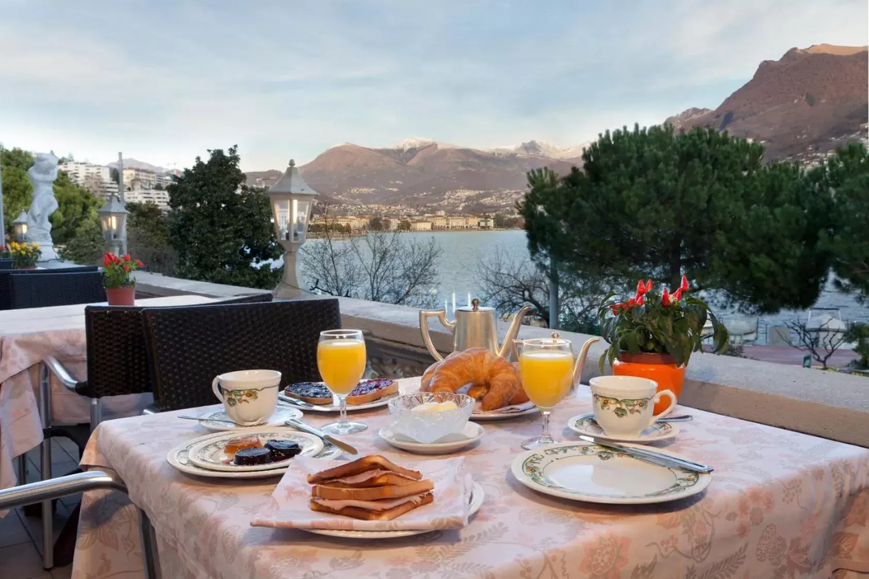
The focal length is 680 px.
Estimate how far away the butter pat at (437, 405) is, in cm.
93.8
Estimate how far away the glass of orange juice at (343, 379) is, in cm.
108.8
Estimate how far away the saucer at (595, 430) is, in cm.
98.4
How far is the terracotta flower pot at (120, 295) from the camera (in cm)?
275.0
